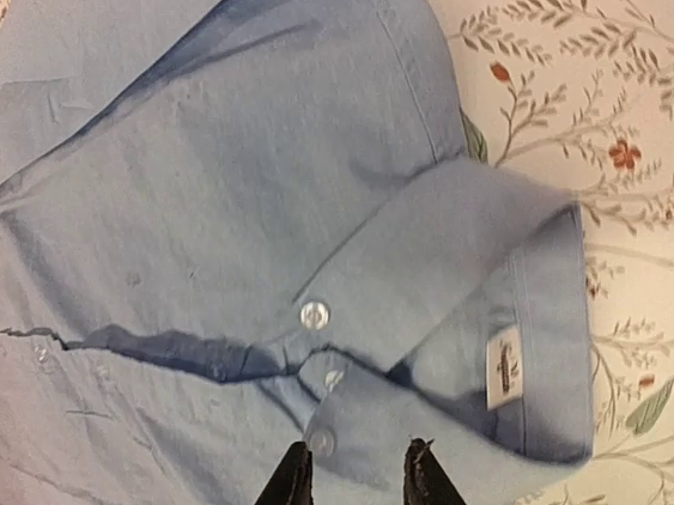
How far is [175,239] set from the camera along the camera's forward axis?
19.1 centimetres

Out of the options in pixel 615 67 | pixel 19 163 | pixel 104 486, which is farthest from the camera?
pixel 104 486

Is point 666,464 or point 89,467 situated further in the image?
point 89,467

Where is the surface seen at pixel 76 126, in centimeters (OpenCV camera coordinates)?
(-15.2, -7.3, 19.6)

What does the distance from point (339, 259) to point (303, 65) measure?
0.082 meters

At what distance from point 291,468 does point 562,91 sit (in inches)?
6.57

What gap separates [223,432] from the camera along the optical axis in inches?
7.67

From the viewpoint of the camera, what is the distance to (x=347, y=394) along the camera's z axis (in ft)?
0.544

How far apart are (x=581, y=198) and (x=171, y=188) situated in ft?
0.606

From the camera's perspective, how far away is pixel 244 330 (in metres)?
0.185

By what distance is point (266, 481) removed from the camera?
19.4 centimetres

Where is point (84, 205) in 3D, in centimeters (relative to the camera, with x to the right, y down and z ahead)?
(-15.0, -2.7, 21.0)

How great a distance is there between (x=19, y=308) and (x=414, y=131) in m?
0.312

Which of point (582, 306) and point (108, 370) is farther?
point (108, 370)

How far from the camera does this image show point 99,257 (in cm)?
21.3

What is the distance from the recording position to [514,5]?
5.67 inches

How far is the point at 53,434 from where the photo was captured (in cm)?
26.3

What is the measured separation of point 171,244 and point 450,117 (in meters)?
0.142

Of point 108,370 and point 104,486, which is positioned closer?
point 108,370

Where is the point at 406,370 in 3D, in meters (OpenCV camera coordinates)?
(0.028, 0.048, 0.161)

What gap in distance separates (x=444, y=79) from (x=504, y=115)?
2.9 centimetres

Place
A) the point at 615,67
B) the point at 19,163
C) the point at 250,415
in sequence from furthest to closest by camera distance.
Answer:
the point at 19,163 > the point at 250,415 > the point at 615,67

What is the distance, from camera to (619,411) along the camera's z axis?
5.83 inches
